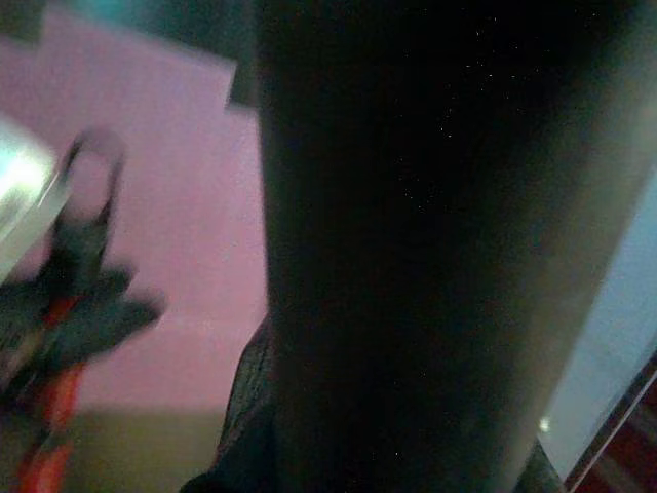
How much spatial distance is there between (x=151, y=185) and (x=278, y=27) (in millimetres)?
408

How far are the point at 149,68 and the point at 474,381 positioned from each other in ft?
1.348

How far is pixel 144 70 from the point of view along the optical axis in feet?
1.228

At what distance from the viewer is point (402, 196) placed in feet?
0.149

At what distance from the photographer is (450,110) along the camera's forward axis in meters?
0.041

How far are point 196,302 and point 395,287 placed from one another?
45.8cm

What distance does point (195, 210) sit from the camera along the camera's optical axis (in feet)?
1.413

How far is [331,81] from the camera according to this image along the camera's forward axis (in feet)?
0.143

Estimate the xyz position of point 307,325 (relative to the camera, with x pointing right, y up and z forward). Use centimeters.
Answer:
(-0.3, -1.1, 5.6)

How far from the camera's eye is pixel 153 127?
393 mm

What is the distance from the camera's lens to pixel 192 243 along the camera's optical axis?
444 millimetres

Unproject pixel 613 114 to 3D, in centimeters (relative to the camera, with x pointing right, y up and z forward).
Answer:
(2.9, 1.3, 4.2)

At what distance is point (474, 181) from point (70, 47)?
16.80 inches

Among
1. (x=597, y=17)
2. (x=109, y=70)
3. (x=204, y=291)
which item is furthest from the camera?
(x=204, y=291)

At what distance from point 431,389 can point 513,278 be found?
0.017 meters

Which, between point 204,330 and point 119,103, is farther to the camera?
point 204,330

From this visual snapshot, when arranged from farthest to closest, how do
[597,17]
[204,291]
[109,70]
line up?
[204,291] > [109,70] > [597,17]

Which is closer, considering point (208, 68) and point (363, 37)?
point (363, 37)

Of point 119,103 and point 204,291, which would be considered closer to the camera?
point 119,103

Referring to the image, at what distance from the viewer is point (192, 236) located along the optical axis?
44.1cm

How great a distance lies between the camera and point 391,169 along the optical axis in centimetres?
4.4

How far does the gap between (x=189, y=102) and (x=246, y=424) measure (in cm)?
38.2

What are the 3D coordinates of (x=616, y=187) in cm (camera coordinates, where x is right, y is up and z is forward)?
(3.3, 0.6, 4.7)
